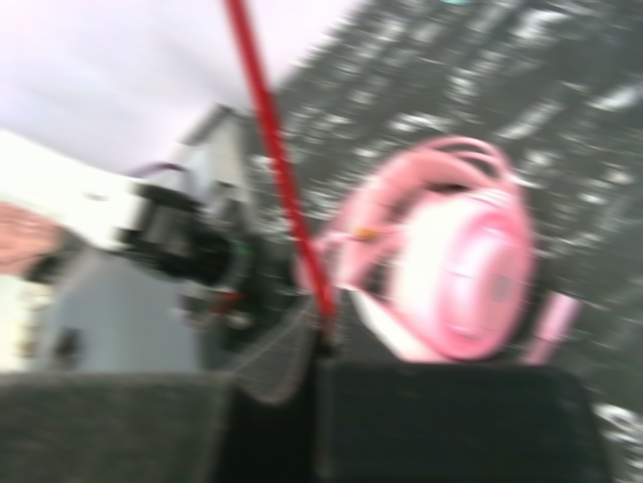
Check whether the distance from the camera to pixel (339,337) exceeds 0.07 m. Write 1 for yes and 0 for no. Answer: 1
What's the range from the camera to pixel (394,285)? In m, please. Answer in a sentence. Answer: The estimated depth of pixel (394,285) from the camera is 0.265 m.
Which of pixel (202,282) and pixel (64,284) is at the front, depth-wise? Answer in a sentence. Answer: Of pixel (202,282) and pixel (64,284), the lower depth value goes to pixel (202,282).
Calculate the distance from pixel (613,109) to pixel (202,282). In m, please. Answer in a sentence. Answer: The straight-line distance between pixel (613,109) and pixel (202,282) is 0.422 m.
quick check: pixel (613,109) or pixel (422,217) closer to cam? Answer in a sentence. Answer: Between pixel (613,109) and pixel (422,217), the one more in the foreground is pixel (422,217).
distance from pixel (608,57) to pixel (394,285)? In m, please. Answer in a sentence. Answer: Pixel (608,57) and pixel (394,285) sit about 0.267 m from each other.
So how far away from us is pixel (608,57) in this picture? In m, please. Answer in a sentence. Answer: The estimated depth of pixel (608,57) from the camera is 0.338 m.
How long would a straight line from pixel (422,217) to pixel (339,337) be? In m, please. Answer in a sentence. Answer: The distance from pixel (422,217) to pixel (339,337) is 0.183 m.
